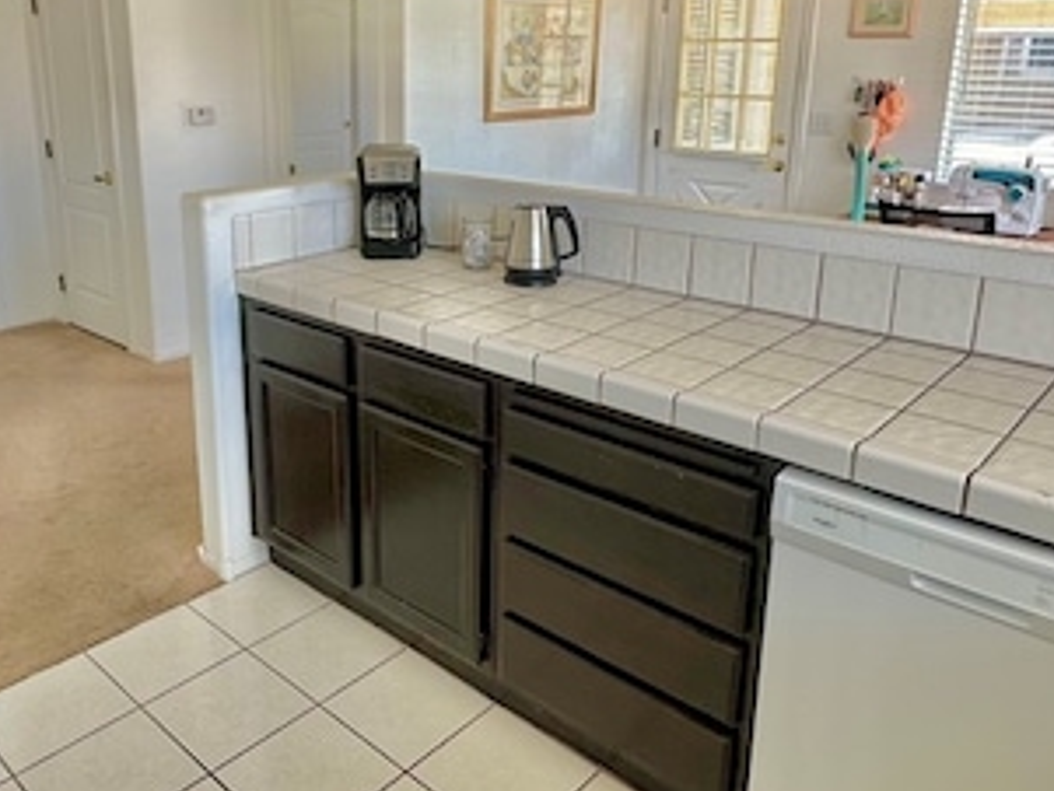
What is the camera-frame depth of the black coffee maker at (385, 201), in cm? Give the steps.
Edges: (388, 143), (391, 258)
Physical span across the view ≈ 33.6 cm
Apparent span = sqrt((391 - 388)^2 + (258 - 143)^2) = 115 px
Focal length ≈ 920 px
Distance = focal length * physical span / apparent span = 920 * 33.6 / 115 = 268.8 cm
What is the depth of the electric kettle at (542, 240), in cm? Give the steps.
Edges: (542, 204), (542, 286)
Physical span across the view ≈ 21.4 cm
Apparent span = 286 - 204 = 82 px
Distance = focal length * physical span / apparent span = 920 * 21.4 / 82 = 240.1 cm
